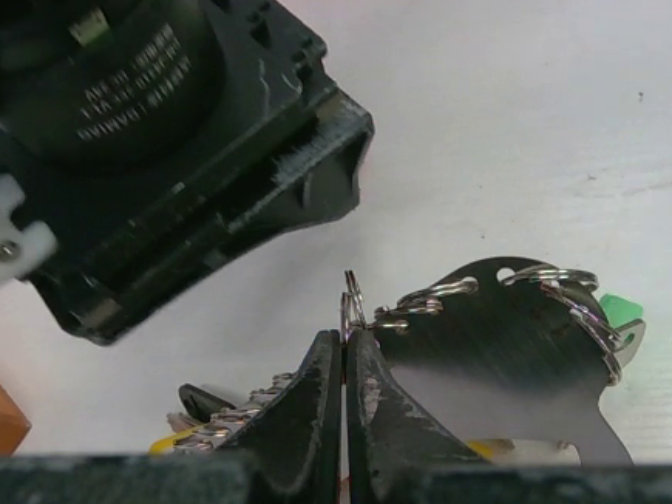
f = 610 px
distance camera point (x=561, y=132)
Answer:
23.6 cm
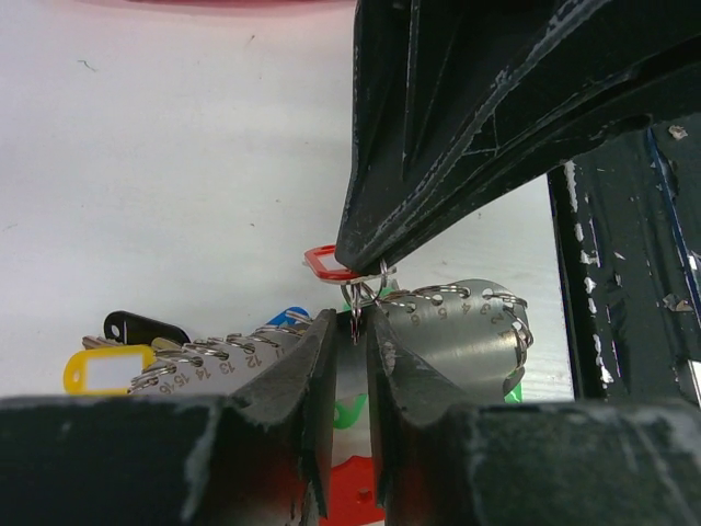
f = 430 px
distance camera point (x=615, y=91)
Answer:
8.0 cm
